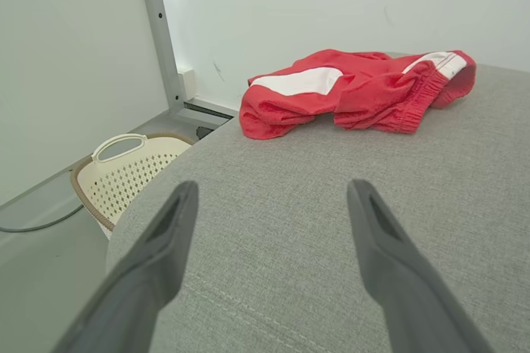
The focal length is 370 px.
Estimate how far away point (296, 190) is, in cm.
30.8
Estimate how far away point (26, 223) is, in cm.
85.2
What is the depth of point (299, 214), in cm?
28.7
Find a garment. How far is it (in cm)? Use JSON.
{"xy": [379, 89], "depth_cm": 33.0}
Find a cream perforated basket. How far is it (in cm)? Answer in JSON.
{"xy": [111, 178], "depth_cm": 79.2}
